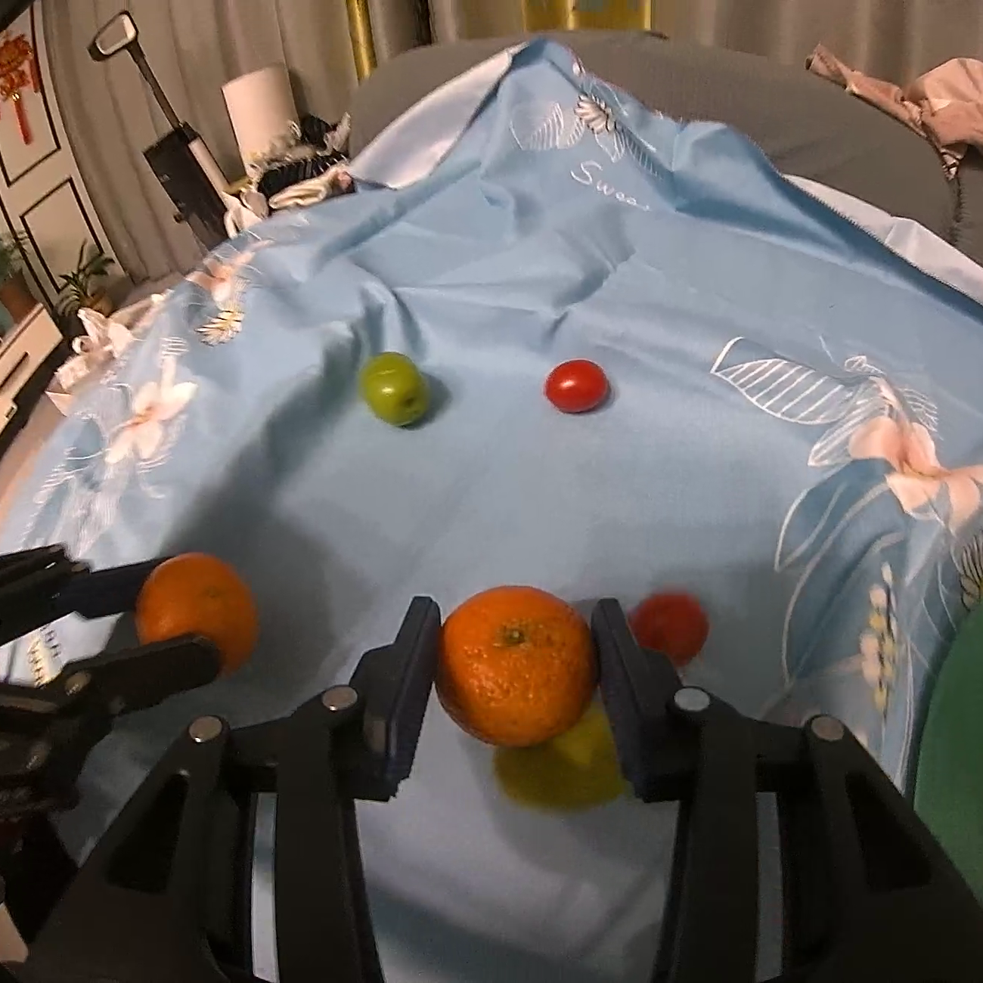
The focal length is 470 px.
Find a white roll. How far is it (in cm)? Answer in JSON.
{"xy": [259, 134], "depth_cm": 70.0}
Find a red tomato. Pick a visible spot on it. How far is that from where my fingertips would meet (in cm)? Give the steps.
Where the fingertips would meet: pixel (524, 622), depth ≈ 12.9 cm
Red tomato: pixel (575, 387), depth ≈ 21.4 cm
Ahead = object depth - fingertip depth = 21.4 - 12.9 = 8.5 cm
Right of the fingertips ≈ 2.5 cm
Down from the fingertips ≈ -8.7 cm
Total distance = √(ahead² + right² + down²) = √(8.5² + 2.5² + (-8.7)²) = 12.4 cm
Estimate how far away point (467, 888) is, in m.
0.11
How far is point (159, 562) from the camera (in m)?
0.14
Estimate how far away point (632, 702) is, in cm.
8.0
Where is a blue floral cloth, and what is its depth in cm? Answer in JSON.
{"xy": [826, 445], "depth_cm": 18.9}
